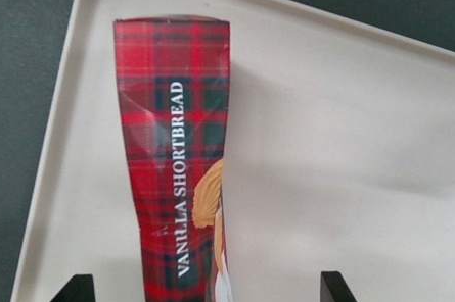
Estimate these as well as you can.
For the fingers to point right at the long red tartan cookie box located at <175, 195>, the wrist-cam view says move up.
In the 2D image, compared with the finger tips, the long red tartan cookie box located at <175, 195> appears higher.
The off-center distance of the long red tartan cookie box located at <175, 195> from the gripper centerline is 8 mm left.
